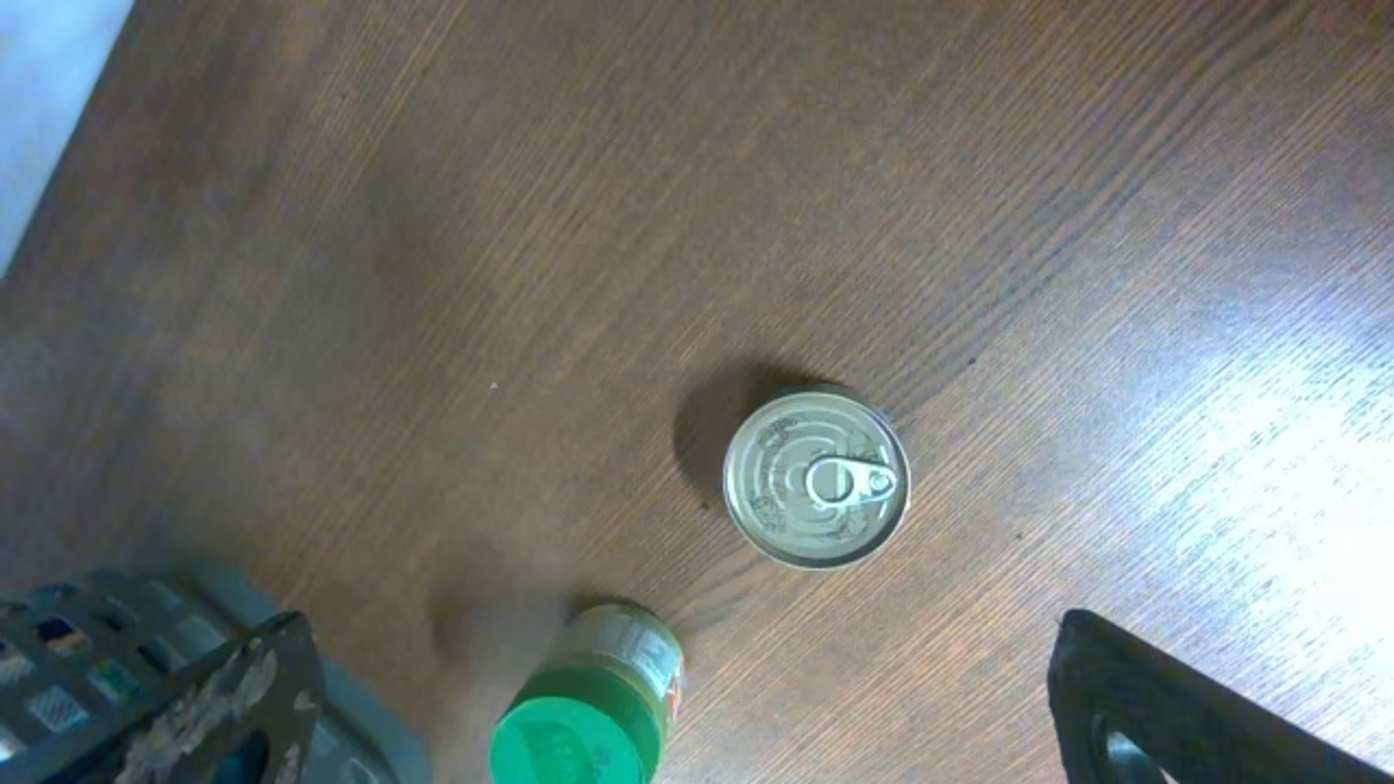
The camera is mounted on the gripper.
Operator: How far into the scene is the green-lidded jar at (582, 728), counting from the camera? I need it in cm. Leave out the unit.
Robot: 27.3
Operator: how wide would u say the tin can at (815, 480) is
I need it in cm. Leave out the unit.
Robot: 7.6
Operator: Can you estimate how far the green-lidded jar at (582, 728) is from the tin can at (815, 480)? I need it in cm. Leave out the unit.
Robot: 13.4
